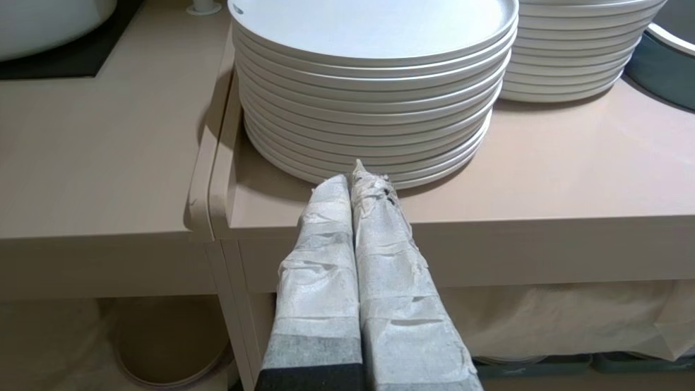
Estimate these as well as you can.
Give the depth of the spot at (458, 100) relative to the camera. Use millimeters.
approx. 344 mm
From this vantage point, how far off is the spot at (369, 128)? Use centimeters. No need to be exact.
approx. 33 cm
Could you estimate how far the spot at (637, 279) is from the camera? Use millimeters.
approx. 452 mm
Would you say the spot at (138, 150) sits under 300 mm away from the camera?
no
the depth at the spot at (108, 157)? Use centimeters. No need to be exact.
approx. 42 cm
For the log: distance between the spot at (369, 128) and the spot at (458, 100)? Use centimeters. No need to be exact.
approx. 7 cm
